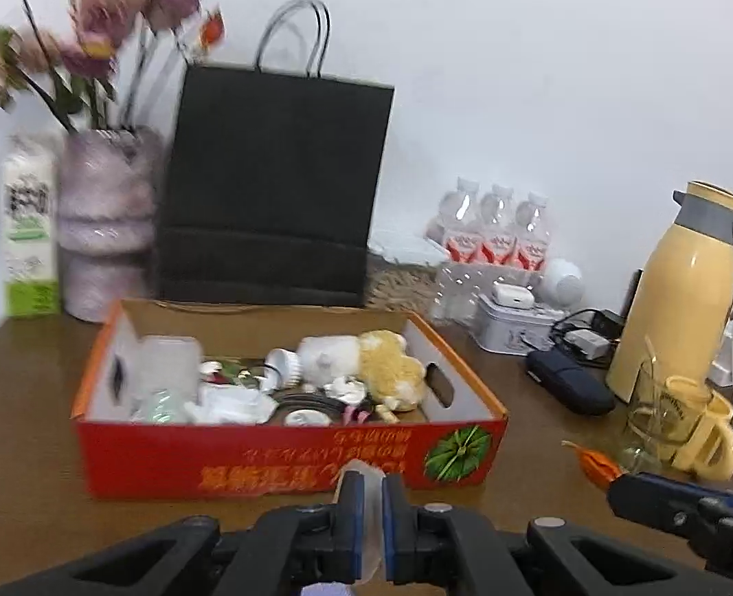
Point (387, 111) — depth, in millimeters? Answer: approx. 574 millimeters
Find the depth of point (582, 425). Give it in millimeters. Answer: approx. 543 millimeters
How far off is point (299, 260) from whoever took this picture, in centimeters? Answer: approx. 62.2 centimeters
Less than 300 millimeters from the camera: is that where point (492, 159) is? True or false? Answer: false
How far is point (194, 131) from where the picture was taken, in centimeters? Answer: approx. 54.4 centimeters
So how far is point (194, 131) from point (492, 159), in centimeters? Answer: approx. 43.3 centimeters
